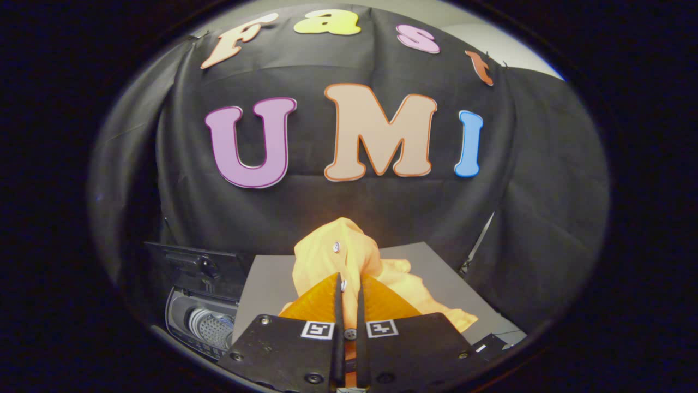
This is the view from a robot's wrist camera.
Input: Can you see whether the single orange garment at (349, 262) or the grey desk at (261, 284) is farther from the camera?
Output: the grey desk
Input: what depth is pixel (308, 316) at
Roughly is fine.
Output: 7 cm
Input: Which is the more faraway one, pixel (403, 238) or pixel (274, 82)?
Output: pixel (403, 238)
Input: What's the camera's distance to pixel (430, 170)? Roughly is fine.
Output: 52 cm
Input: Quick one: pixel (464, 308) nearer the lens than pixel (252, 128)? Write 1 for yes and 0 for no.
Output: 1
